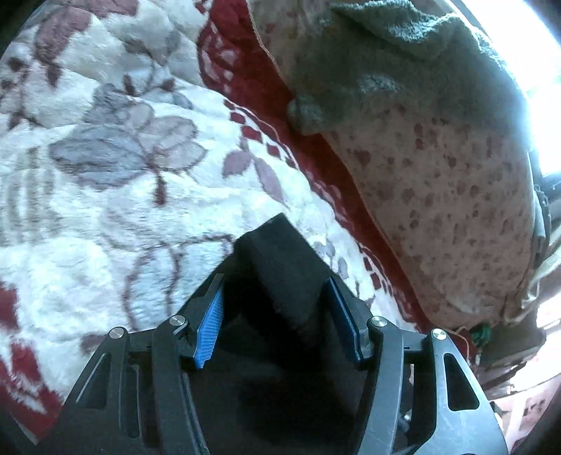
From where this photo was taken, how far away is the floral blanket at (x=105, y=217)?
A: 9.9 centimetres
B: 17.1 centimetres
A
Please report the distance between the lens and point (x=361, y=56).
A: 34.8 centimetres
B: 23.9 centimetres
B
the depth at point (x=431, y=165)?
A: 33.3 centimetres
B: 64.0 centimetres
A
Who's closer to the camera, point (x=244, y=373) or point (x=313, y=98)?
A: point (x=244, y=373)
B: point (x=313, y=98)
A
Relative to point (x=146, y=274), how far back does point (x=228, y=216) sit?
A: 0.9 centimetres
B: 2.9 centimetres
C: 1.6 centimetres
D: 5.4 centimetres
D
